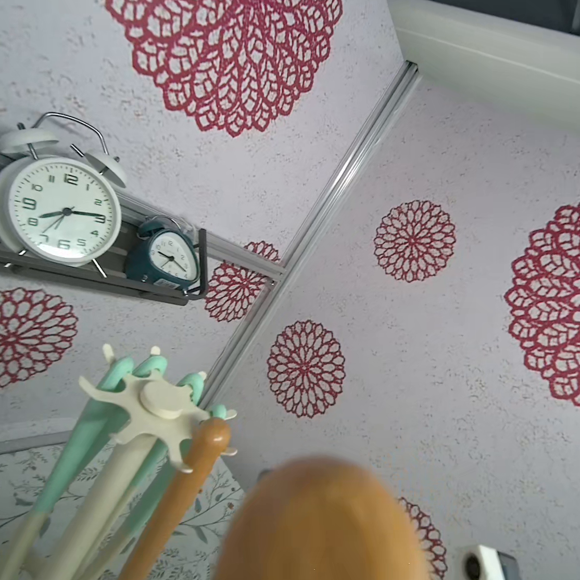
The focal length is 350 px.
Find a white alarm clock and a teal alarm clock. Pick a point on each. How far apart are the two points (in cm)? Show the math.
White alarm clock: pixel (53, 198), depth ≈ 34.5 cm
Teal alarm clock: pixel (161, 263), depth ≈ 47.7 cm
Gap in the image plane ≈ 6.9 cm
Depth gap = 47.7 − 34.5 = 13.2 cm
Total distance = √(gap in the image plane² + depth gap²) = √(6.9² + 13.2²) = 14.9 cm
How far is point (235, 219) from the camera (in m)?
0.65
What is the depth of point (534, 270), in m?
0.62
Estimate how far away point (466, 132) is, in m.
0.71
